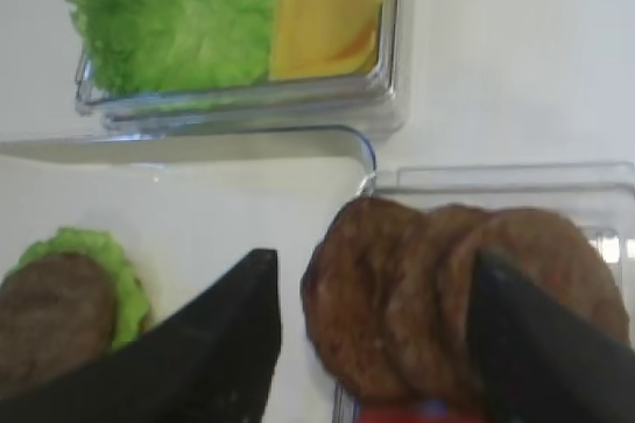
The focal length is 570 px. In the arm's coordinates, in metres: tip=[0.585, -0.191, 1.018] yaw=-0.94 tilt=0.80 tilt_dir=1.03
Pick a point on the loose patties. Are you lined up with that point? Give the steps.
Loose patties: at (456, 297)
Spot straight below the gripper: (509, 342)
Error right in the picture ~ -0.012 m
Error up in the picture ~ 0.015 m
Picture right, in the arm's axes = (cos(yaw), sin(yaw)) = (cos(-0.94), sin(-0.94)) = (0.590, -0.808)
Picture up, in the arm's axes = (-sin(yaw), cos(yaw)) = (0.808, 0.590)
Move = error right * picture right + error up * picture up = -0.012 * (0.590, -0.808) + 0.015 * (0.808, 0.590) = (0.005, 0.019) m
Target = tip + move = (0.585, -0.191) + (0.005, 0.019) = (0.590, -0.172) m
Length of the move = sqrt(0.005**2 + 0.019**2) = 0.01965 m
Lined up (within 0.02 m)? 0.01965 < 0.02, so yes
